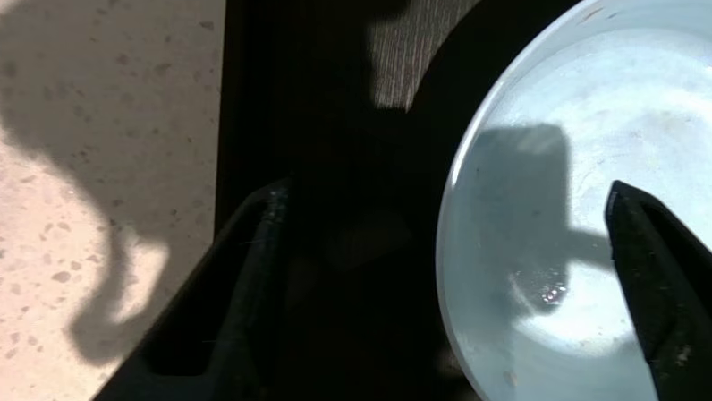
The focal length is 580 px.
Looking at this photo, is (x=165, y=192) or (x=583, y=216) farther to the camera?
(x=165, y=192)

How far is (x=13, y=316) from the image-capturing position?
18.2 cm

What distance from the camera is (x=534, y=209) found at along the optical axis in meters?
0.147

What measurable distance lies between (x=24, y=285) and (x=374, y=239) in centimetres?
10.5

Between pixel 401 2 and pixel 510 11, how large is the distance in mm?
31

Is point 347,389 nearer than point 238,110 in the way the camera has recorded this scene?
No

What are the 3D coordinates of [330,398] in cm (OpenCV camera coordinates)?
(-0.8, 6.3, 18.4)

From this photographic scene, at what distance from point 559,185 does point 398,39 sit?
6.0cm

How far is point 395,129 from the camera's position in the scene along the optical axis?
0.553ft

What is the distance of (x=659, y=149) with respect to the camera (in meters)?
0.139

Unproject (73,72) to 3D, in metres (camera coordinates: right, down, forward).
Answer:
(-0.077, -0.035, 0.167)

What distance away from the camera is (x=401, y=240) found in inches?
6.88

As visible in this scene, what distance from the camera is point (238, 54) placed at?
0.508ft

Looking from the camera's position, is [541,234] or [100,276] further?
[100,276]

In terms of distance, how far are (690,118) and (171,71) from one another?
0.136 metres

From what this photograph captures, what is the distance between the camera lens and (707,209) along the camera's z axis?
140 mm

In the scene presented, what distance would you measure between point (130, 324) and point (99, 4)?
0.303 ft

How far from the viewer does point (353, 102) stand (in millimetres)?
167

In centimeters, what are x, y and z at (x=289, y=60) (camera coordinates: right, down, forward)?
(-1.8, -3.8, 16.4)

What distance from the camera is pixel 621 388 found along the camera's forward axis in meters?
0.133

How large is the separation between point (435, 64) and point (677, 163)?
69mm
